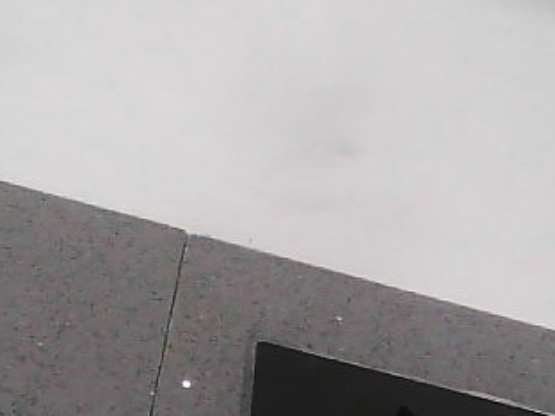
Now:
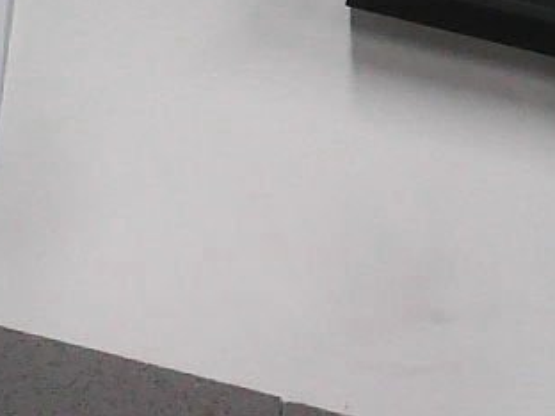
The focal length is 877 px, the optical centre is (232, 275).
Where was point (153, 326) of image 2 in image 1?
[51, 153]
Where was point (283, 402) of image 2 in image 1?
[188, 235]
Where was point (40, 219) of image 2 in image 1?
out of view
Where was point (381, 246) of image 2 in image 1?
[290, 71]
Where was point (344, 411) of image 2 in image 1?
[248, 244]
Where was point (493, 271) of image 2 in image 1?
[402, 100]
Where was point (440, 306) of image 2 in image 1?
[347, 137]
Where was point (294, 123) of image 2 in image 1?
out of view
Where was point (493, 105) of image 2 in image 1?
out of view
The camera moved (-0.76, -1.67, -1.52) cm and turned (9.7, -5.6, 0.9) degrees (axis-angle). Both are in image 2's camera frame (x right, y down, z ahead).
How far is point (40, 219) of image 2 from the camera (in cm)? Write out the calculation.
Match in image 1: out of view, so can't triangulate
Depth: about 62.2 cm
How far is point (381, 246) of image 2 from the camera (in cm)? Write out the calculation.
Match in image 1: (290, 71)
Lens distortion: small
Without the rotation = (290, 71) rotated by (-9.7, 5.6, -0.9) degrees = (373, 220)
Disparity in y = 220 - 246 = -26 px
Pixels from centre = 220 - 275 = -55 px
Depth = (focal length * move down - pixels from centre * move ahead) / disparity = (877 * (-1.67) - (-55) * (-1.52)) / (-26) = (-1464.59 - 83.6) / (-26) = -1548.19 / (-26) = 59.5 cm
